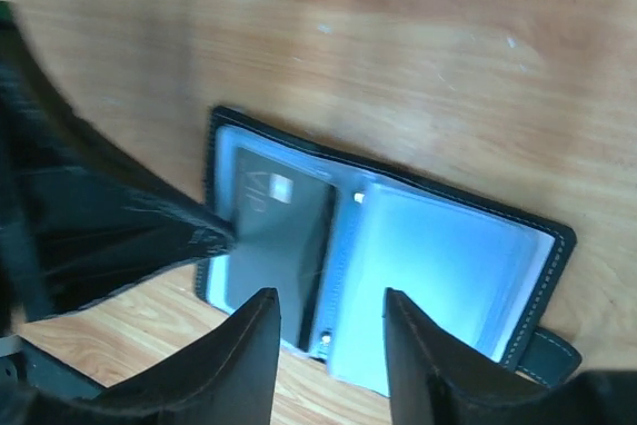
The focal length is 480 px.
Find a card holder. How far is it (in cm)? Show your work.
Pixel: (416, 237)
Opposite edges: (235, 226), (560, 339)
Span in the image = sqrt((560 - 235)^2 + (339 - 226)^2) = 344 px
Physical span: about 14.4 cm
Depth = focal length * physical span / span in the image = 480 * 14.4 / 344 = 20.1 cm
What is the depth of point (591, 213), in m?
0.16
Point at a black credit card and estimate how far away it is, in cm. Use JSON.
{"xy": [285, 200], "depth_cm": 20.3}
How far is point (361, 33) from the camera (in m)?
0.18
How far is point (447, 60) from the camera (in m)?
0.17
